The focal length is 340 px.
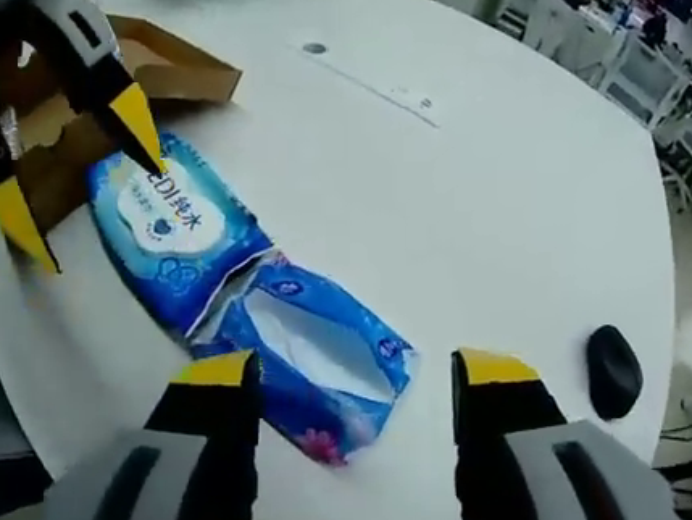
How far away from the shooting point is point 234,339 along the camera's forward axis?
194 millimetres

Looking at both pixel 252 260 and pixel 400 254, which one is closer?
pixel 252 260

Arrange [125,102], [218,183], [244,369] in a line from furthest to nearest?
[218,183] → [125,102] → [244,369]

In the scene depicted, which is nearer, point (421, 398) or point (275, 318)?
point (275, 318)

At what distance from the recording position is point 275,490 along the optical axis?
193mm

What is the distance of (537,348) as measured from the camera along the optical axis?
0.272 metres

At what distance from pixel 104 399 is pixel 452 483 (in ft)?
0.872

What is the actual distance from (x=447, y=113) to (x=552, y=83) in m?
0.396

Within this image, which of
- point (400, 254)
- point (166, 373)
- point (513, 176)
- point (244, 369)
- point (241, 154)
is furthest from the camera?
point (513, 176)

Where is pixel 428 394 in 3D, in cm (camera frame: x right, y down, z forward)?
(6.1, 10.6, 24.3)

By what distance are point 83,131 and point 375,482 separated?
1.218 ft

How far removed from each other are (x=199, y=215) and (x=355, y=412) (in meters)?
0.185

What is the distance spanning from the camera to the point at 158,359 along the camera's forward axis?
0.224 meters

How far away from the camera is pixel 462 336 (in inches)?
10.67

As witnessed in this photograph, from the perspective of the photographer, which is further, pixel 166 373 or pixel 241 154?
pixel 241 154

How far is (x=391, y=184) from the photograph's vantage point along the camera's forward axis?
344 mm

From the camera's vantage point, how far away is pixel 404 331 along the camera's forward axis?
267 millimetres

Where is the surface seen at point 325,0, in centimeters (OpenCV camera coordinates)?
(-5.4, -59.3, 62.0)

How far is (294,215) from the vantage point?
0.308 meters

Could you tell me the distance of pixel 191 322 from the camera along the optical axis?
213 mm

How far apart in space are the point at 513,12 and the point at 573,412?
3.054 m

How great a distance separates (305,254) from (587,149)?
0.519 metres

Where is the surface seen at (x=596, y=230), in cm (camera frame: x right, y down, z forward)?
(33.0, -2.6, 36.1)
